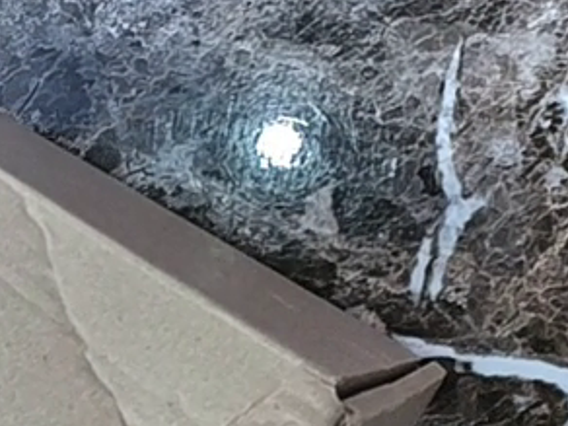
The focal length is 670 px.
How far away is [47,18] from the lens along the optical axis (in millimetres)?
251

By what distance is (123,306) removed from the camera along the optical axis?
10.7 cm

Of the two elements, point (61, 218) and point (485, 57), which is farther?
point (485, 57)

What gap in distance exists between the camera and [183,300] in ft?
0.35

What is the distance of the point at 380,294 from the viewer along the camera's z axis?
18.2cm

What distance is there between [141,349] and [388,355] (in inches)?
2.25

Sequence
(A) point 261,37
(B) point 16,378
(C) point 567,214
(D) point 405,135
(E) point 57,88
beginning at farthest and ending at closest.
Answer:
(E) point 57,88, (A) point 261,37, (D) point 405,135, (C) point 567,214, (B) point 16,378

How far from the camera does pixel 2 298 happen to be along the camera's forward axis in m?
0.11

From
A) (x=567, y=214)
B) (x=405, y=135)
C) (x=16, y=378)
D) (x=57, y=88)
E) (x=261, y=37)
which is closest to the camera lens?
(x=16, y=378)

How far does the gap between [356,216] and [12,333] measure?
4.25 inches

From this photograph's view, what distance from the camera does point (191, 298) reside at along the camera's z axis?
0.11 meters

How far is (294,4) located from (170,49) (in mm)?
47

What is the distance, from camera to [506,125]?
174mm

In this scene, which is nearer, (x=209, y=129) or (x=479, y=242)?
(x=479, y=242)

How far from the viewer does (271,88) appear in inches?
8.06

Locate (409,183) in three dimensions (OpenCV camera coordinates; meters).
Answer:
(0.035, -0.008, 0.183)

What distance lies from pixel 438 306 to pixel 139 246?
9.0cm

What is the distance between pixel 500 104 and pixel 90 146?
141 millimetres

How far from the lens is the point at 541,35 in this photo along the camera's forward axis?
17.2 cm

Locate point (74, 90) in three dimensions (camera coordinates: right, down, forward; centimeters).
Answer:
(-7.8, -4.6, 23.9)

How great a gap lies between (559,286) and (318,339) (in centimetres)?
7.9

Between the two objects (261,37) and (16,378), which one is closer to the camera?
(16,378)

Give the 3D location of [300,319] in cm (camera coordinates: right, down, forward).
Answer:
(0.3, 2.1, 13.2)
